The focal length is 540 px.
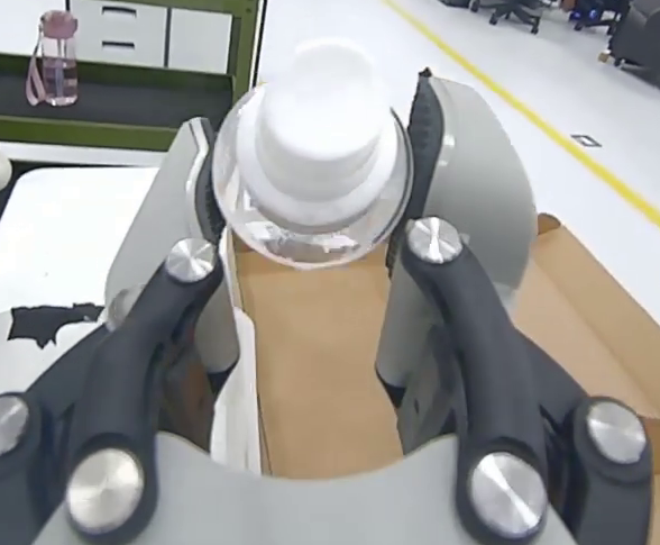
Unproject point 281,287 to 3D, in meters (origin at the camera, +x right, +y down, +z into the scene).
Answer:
(-0.055, 0.013, 0.606)

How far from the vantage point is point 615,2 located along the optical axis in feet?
11.921

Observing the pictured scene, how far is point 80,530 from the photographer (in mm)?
61

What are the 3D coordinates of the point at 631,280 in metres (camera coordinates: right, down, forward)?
(0.877, 0.028, 1.606)

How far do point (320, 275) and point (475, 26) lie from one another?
11.146 feet

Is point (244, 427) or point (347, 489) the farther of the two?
point (244, 427)

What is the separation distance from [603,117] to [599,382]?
2384mm

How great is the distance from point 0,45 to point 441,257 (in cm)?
267.0

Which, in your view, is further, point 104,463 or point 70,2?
point 70,2

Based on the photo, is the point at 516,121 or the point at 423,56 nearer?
the point at 516,121

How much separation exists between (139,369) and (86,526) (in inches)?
0.79

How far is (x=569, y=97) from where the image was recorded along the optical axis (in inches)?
104.17

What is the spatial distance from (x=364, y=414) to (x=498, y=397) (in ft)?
1.474

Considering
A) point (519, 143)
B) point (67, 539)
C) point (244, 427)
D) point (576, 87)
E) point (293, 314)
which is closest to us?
point (67, 539)

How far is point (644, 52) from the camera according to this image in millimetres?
2906

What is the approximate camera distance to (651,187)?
204.7 centimetres

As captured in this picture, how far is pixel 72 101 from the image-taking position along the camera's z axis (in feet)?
3.827

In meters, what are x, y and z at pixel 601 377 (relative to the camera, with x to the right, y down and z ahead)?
(0.262, 0.100, 0.558)

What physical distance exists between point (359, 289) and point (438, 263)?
53.2cm

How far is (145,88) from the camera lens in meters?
1.273

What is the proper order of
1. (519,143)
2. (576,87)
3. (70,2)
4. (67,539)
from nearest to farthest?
(67,539) < (70,2) < (519,143) < (576,87)

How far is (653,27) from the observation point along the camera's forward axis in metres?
2.792

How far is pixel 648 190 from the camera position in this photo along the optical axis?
6.617ft
